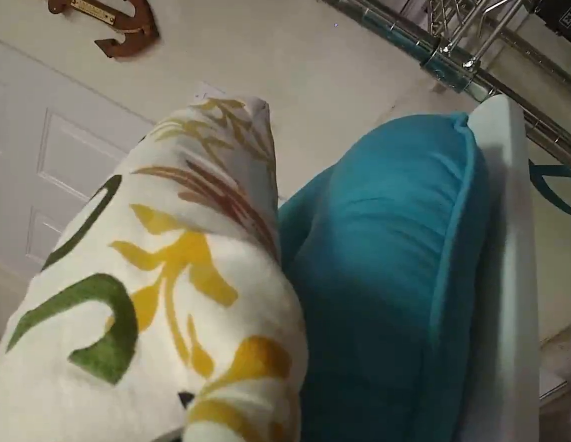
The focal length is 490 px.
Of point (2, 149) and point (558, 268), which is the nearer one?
point (558, 268)

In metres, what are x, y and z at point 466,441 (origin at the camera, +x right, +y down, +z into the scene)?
(0.077, 0.089, 0.191)

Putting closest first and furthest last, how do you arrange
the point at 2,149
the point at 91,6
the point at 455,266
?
the point at 455,266 → the point at 91,6 → the point at 2,149

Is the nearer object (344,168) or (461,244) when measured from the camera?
(461,244)

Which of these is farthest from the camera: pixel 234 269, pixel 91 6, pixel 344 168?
pixel 91 6

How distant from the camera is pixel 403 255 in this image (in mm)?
215

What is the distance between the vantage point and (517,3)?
0.386m

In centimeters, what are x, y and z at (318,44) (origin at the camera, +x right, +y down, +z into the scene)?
(6.4, -33.6, 96.4)

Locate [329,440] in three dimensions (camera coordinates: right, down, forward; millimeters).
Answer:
(16, 73, 156)

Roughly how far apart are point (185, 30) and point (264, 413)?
40.07 inches

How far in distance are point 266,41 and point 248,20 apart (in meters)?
0.052

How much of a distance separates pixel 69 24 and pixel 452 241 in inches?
42.22

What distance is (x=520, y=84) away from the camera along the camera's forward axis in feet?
2.891

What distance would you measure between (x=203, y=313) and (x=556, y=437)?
214 millimetres

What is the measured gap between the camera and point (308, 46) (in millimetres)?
969

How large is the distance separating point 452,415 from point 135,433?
135 millimetres

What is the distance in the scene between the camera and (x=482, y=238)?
0.258m

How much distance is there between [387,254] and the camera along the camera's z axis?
21.7cm

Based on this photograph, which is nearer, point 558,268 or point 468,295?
point 468,295

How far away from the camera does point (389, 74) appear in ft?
3.168

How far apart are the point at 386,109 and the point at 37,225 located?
1.084 m

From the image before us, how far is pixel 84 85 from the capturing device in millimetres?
1134

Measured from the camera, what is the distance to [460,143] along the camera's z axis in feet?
0.911
